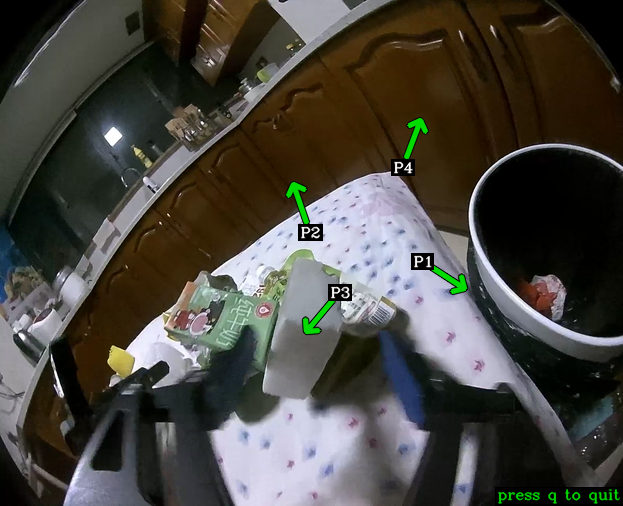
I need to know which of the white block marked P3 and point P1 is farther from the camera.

Point P1.

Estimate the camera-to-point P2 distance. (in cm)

141.7 cm.

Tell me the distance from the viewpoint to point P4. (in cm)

49.4 cm.

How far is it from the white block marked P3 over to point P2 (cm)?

142.8 cm.

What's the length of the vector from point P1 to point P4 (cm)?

55.0 cm.

